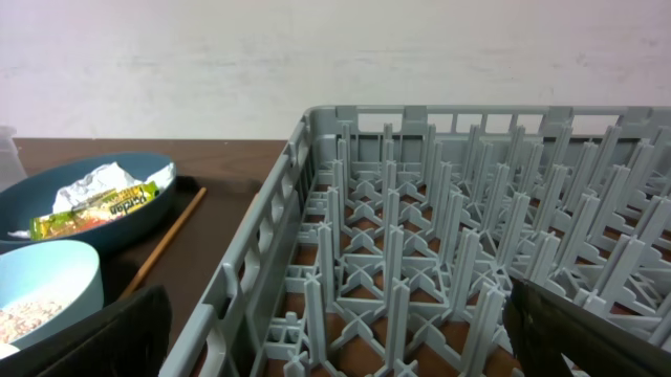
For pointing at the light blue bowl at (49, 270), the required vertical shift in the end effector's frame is down.
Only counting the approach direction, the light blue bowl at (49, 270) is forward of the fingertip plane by 17.5 centimeters.
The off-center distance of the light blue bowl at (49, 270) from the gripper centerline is 26.0 centimeters to the left.
